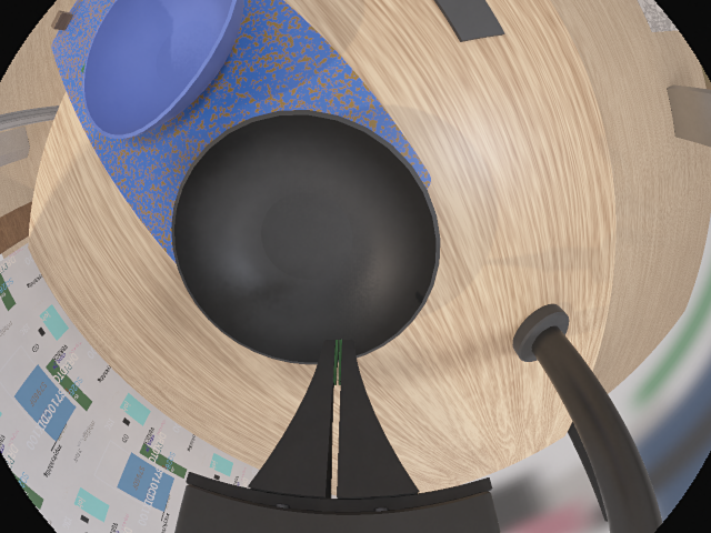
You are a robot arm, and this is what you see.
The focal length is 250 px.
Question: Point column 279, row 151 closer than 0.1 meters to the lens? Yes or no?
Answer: no

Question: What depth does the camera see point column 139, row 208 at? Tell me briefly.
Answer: 0.189 meters, roughly.

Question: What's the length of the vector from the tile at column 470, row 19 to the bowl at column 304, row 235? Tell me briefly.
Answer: ~0.242 meters

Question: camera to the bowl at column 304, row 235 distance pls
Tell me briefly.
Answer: About 0.205 meters.

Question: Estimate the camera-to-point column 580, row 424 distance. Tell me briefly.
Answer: Looks like 0.139 meters.

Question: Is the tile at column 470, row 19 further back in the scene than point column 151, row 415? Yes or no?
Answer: no

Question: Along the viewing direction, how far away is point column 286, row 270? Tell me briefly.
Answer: Somewhere near 0.220 meters.

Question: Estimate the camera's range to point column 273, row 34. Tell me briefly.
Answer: It's about 0.129 meters away.

